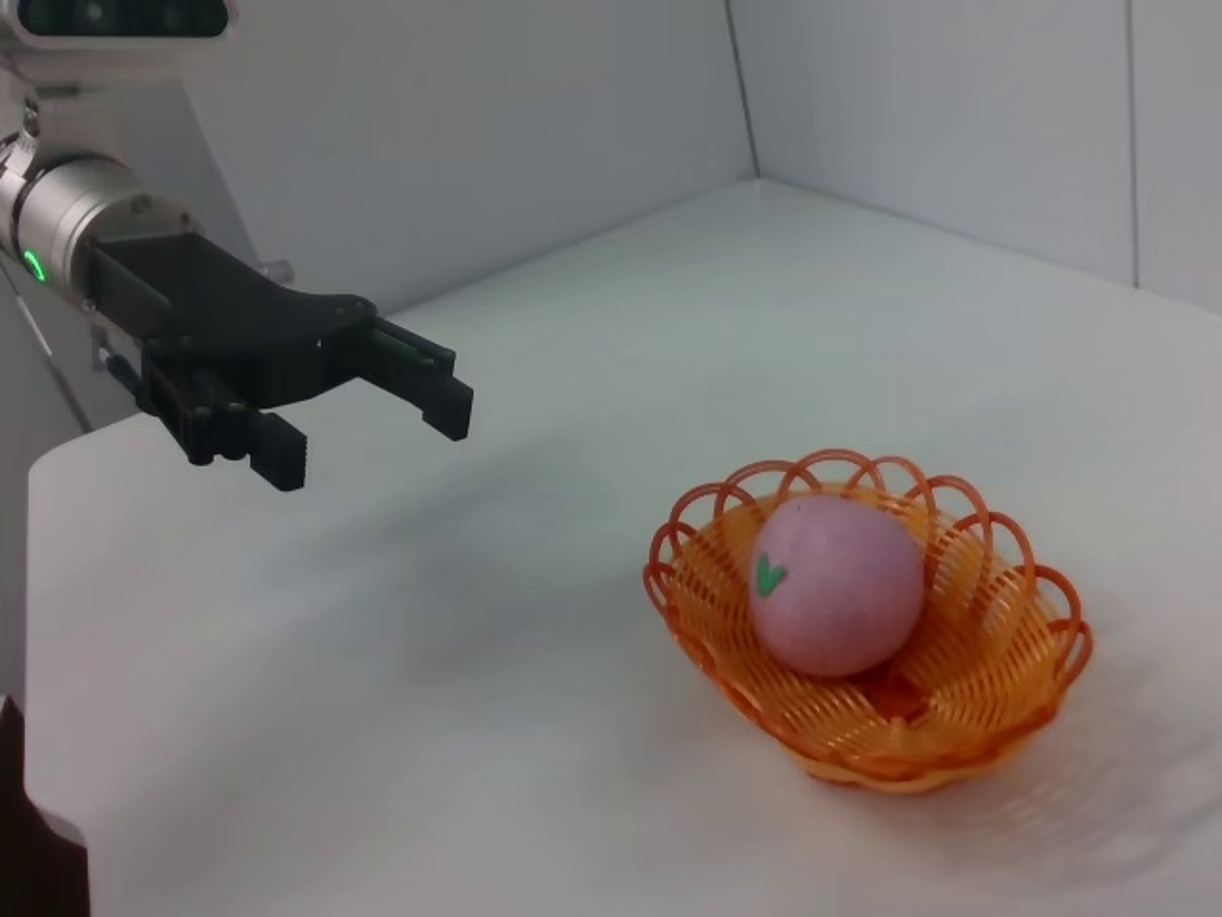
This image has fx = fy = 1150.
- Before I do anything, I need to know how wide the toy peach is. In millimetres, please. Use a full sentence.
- The estimated width of the toy peach is 60 millimetres.
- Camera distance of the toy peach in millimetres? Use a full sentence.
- The toy peach appears at a camera distance of 398 millimetres.
